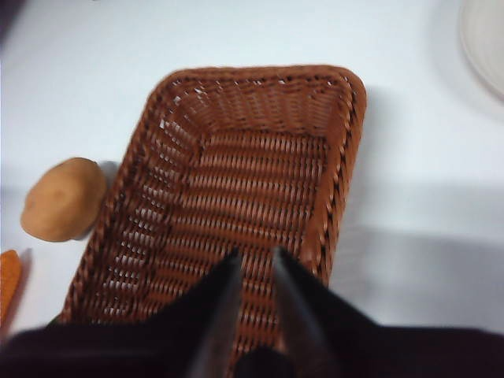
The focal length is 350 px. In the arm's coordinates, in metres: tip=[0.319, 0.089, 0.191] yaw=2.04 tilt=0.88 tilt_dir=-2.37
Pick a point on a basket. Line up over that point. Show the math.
Basket: at (252, 75)
Going straight down, the gripper lands at: (333, 322)
Error right in the picture ≈ -0.038 m
Error up in the picture ≈ 0.183 m
Picture right, in the arm's axes = (cos(yaw), sin(yaw)) = (cos(2.04), sin(2.04)) = (-0.452, 0.892)
Picture up, in the arm's axes = (-sin(yaw), cos(yaw)) = (-0.892, -0.452)
Move = error right × picture right + error up × picture up = -0.038 × (-0.452, 0.892) + 0.183 × (-0.892, -0.452) = (-0.146, -0.117) m
New position = tip + move = (0.319, 0.089) + (-0.146, -0.117) = (0.173, -0.028) m
Distance to move = √((-0.146)² + (-0.117)²) = 0.187 m
Lined up already (within 0.02 m)? 0.187 ≥ 0.02, so no
